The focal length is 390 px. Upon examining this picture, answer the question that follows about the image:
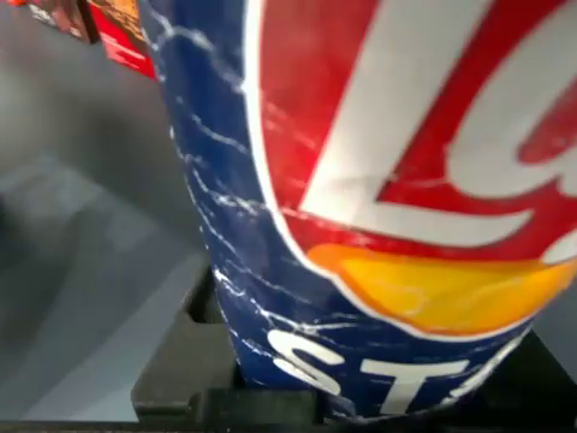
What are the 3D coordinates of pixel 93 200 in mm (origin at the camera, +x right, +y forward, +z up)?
(-124, 255, 10)

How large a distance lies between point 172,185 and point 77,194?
6.0cm

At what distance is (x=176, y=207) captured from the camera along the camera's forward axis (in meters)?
0.251

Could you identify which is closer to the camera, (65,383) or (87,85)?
(65,383)

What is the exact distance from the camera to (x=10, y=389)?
0.180 meters

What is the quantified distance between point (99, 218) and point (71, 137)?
0.088 metres

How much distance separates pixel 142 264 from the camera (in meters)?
0.224

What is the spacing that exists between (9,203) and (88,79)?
0.142m

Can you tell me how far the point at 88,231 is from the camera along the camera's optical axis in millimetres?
239

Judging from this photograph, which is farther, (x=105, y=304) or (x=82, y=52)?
(x=82, y=52)

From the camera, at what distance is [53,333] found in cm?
19.7

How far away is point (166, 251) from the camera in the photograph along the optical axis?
23.0cm

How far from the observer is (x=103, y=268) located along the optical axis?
0.222 m

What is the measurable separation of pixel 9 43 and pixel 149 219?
0.280 meters

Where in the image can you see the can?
(405,206)

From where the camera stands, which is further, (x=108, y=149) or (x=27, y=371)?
(x=108, y=149)

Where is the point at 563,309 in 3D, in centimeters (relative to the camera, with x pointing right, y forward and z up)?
(15.0, 20.6, -5.1)

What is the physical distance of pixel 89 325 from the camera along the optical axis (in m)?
0.200
